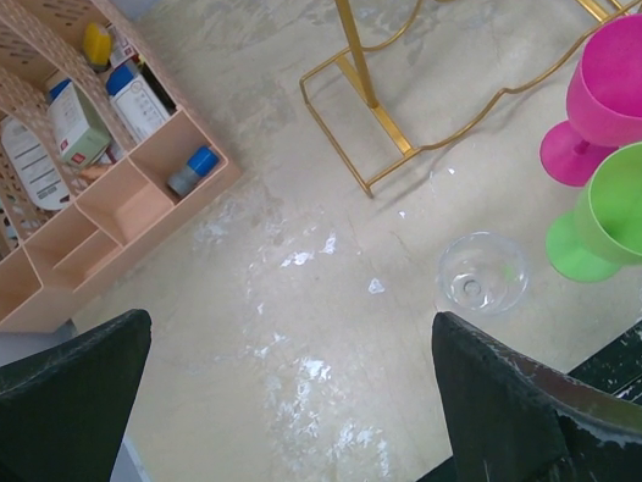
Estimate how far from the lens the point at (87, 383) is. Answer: 10.7 cm.
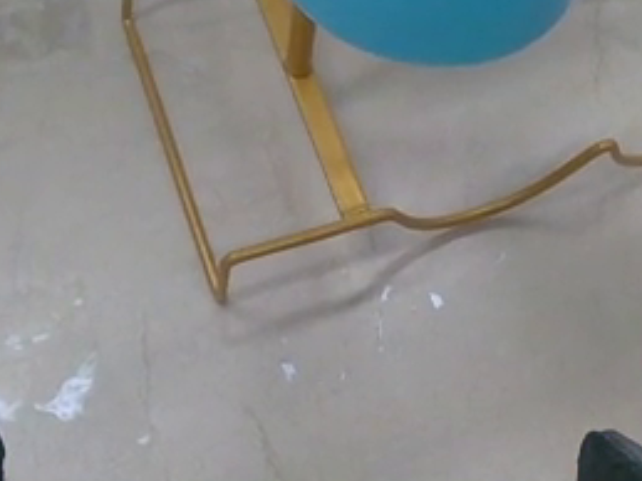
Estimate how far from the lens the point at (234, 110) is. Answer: 44.7 cm.
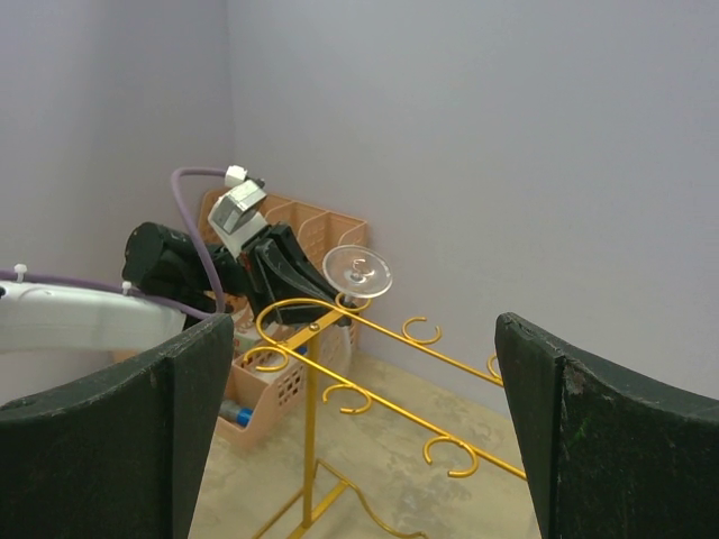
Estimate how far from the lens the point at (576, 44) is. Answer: 53.3 cm.
